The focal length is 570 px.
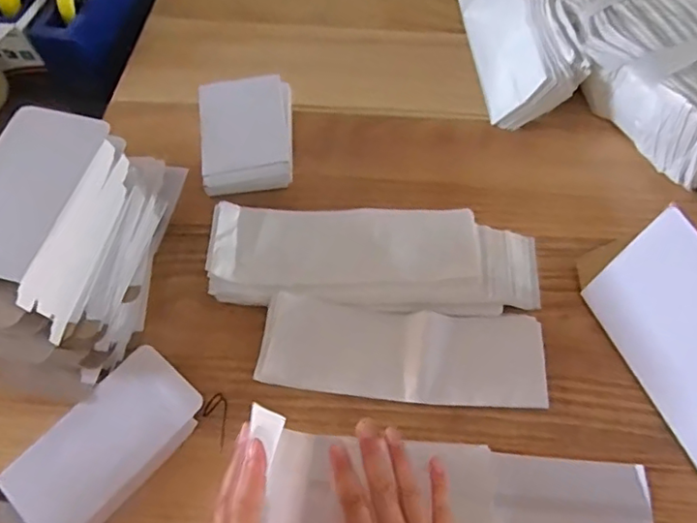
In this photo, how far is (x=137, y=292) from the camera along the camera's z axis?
54.5cm

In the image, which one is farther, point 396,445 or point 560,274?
point 560,274

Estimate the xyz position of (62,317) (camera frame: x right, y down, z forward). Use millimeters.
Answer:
(-233, 45, 476)

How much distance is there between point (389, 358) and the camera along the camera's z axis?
51.1cm

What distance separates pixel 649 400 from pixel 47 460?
510 millimetres

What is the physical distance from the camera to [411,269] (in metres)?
0.54

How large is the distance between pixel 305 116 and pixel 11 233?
0.31 meters

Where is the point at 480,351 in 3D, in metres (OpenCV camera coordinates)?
(0.118, 0.080, 0.504)

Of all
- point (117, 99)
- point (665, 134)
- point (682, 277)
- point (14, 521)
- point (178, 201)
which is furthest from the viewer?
point (117, 99)

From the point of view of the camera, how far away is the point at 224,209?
564 mm

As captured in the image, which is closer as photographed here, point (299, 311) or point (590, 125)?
point (299, 311)

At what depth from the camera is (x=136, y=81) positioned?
694mm

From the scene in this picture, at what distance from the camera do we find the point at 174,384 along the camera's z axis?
49.7 cm

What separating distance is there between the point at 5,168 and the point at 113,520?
298 millimetres

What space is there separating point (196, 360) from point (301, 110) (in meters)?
0.30

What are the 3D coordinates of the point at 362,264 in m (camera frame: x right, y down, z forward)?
(0.014, 0.003, 0.547)

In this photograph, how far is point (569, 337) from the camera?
0.52m

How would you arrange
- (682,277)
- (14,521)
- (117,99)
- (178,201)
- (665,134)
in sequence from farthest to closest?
(117,99)
(178,201)
(665,134)
(14,521)
(682,277)

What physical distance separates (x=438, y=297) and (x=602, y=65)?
0.31 metres

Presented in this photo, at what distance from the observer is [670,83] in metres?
0.54

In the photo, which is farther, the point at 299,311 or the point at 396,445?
the point at 299,311

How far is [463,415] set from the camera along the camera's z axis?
0.48 m

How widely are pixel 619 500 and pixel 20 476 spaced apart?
485 mm
